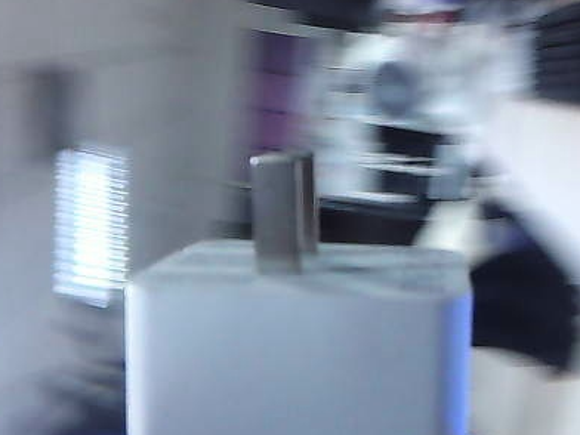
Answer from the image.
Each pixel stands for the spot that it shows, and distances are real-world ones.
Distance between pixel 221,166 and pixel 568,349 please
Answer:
4.80 m or so.
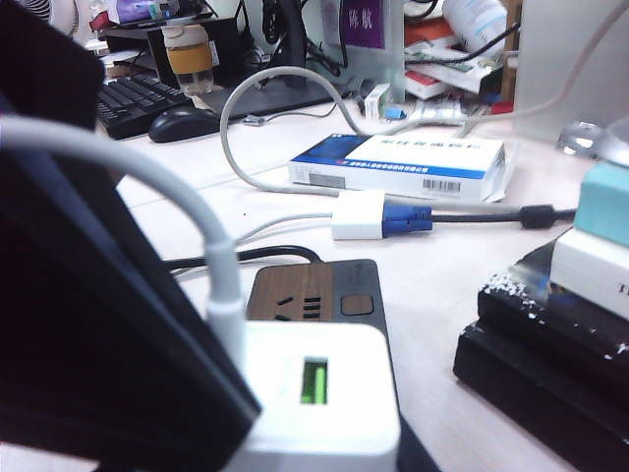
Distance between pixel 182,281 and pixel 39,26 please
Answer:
0.25 m or so.
